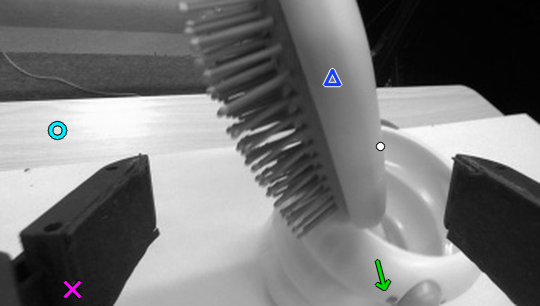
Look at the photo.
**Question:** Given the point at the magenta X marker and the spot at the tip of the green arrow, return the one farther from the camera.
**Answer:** the spot at the tip of the green arrow

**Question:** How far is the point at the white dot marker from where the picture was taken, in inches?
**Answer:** approx. 3.6 in

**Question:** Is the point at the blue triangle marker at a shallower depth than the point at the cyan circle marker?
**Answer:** yep

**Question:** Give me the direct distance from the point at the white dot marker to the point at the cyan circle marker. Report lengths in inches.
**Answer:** approx. 11.2 in

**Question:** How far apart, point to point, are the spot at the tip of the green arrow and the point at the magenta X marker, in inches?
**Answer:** approx. 4.5 in

